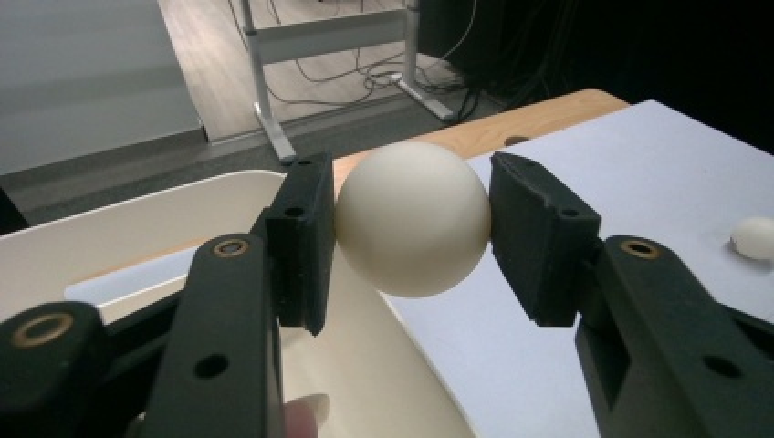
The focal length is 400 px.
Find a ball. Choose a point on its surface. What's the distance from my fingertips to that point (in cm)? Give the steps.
Where the fingertips would meet: at (404, 201), depth ~ 10.8 cm
Ball: at (413, 218), depth ~ 10.5 cm
Forward = object depth - fingertip depth = 10.5 - 10.8 = -0.3 cm
Right of the fingertips ~ 0.2 cm
Down from the fingertips ~ 0.4 cm
Distance = sqrt(forward**2 + right**2 + down**2) = sqrt((-0.3)**2 + 0.2**2 + 0.4**2) = 0.5 cm
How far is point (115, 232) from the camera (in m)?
0.205
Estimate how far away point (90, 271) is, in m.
0.209
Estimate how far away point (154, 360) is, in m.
0.068
